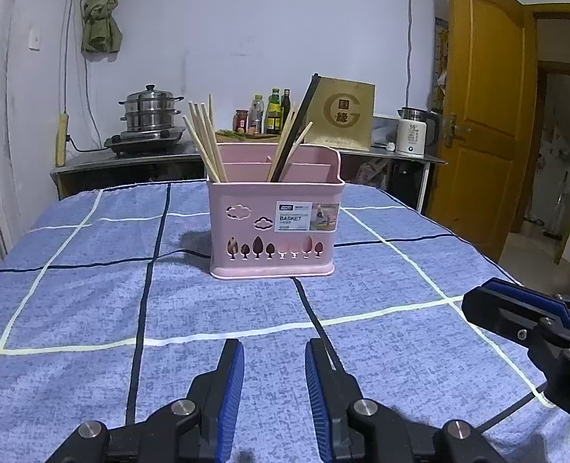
point x=187, y=291 camera range	1.0 feet
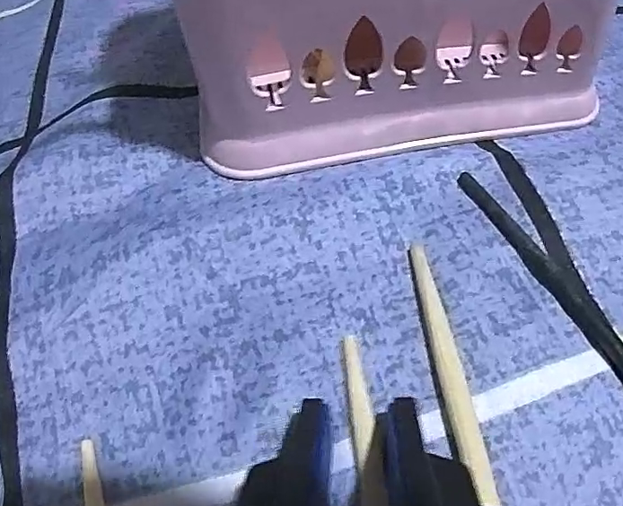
point x=48, y=142 camera range	0.6 feet
